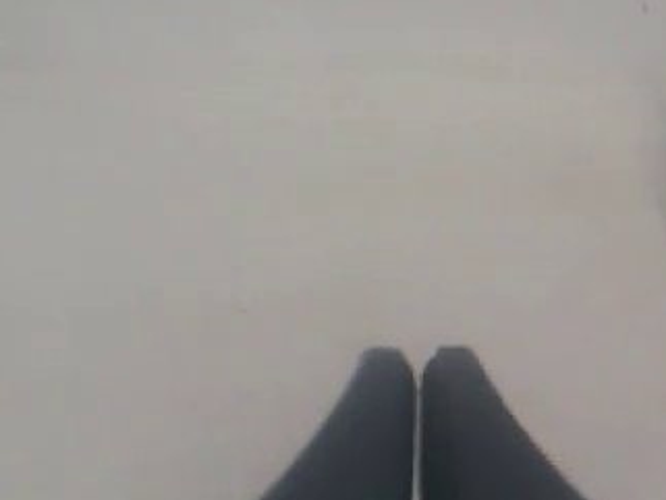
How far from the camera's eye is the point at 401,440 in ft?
0.310

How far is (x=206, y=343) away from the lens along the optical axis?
38.3 cm

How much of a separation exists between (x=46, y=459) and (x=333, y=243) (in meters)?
0.141

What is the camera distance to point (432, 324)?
39.1 cm

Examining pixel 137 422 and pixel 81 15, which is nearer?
pixel 137 422

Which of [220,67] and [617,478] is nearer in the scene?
[617,478]

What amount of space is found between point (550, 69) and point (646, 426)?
0.251 meters

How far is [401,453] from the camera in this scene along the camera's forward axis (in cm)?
9.2

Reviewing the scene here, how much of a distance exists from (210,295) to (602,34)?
1.003 feet

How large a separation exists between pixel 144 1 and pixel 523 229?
283 mm

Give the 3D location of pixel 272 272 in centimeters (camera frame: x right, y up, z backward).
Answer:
(-2.4, -0.9, -41.3)

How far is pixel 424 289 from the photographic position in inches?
15.98

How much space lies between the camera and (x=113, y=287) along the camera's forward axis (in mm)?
406

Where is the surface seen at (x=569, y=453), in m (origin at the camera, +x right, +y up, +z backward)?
(0.079, -0.068, -0.342)

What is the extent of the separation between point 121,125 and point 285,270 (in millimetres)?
130

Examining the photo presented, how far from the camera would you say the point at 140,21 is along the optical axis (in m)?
0.573

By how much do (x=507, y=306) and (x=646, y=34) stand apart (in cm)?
26.2

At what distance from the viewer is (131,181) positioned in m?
0.458

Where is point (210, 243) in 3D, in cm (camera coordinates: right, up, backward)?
(-5.0, 0.3, -42.6)

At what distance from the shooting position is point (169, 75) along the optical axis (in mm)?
528

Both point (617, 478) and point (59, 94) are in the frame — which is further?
point (59, 94)
